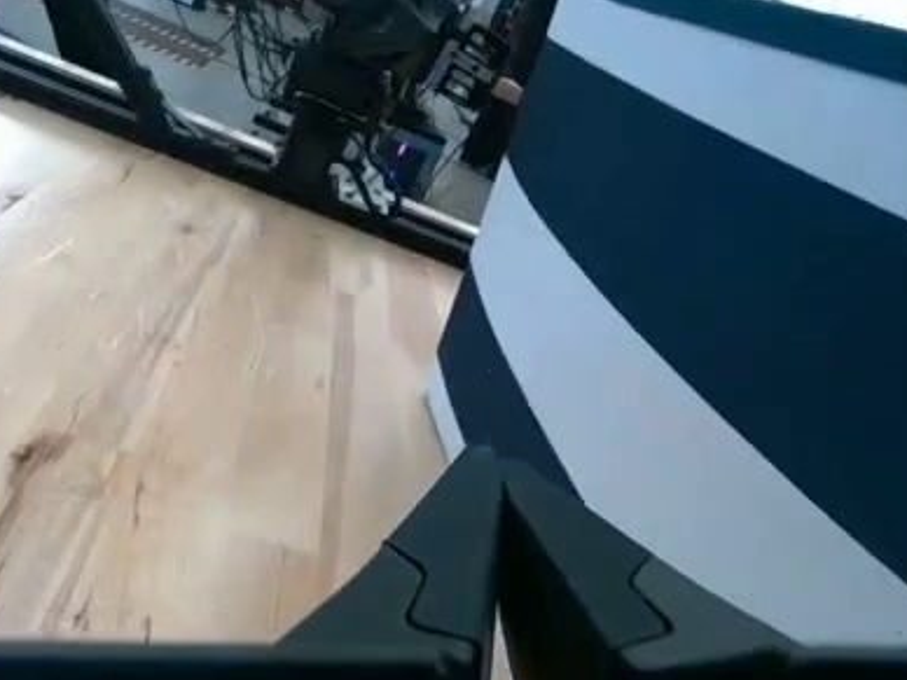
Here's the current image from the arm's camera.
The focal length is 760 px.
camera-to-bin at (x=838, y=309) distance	7.5 in.
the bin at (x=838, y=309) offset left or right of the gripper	3.8 in to the right.
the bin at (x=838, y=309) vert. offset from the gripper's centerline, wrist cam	0.2 in up.
